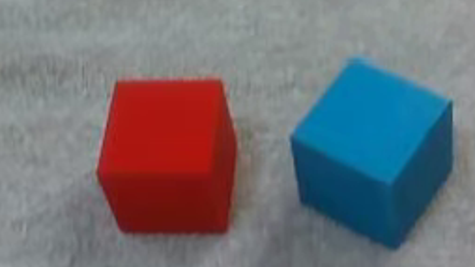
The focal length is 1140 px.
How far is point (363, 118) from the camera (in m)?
0.371
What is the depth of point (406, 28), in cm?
44.8
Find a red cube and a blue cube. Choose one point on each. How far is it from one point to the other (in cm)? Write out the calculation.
Red cube: at (167, 154), depth ~ 37.7 cm
Blue cube: at (374, 150), depth ~ 36.3 cm
Offset in the image plane ~ 6.7 cm
Depth offset = 37.7 - 36.3 = 1.4 cm
Straight-line distance = sqrt(offset in the image plane**2 + depth offset**2) = sqrt(6.7**2 + 1.4**2) = 6.8 cm
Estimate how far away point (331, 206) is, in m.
0.389
